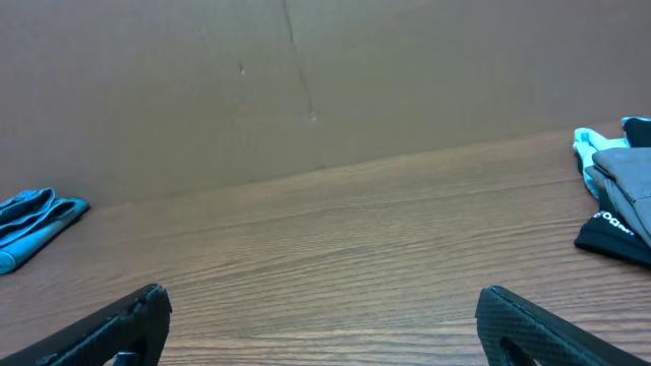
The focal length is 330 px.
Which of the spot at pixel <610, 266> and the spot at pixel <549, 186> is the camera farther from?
The spot at pixel <549, 186>
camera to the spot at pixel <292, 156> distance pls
63.9 cm
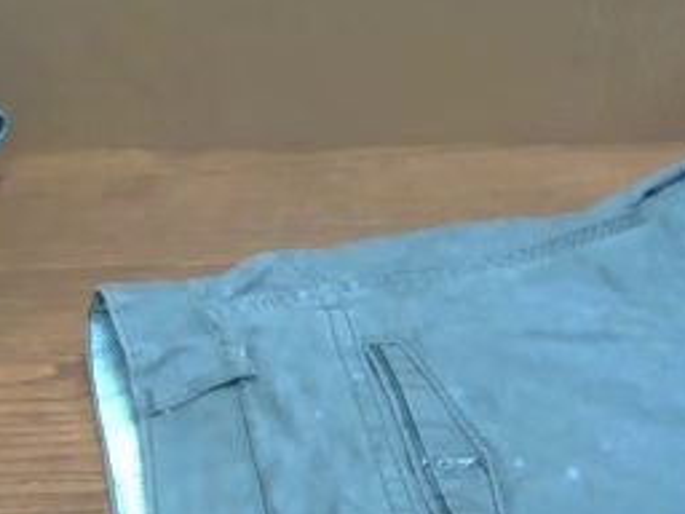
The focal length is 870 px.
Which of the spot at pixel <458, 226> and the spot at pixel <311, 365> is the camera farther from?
The spot at pixel <458, 226>
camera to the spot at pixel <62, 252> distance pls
47.9 cm
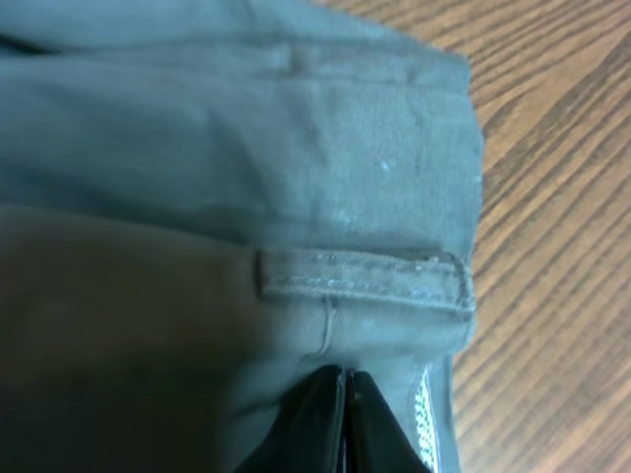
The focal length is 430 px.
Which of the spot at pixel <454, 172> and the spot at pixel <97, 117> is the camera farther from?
The spot at pixel <454, 172>
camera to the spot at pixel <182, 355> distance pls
11.2 cm
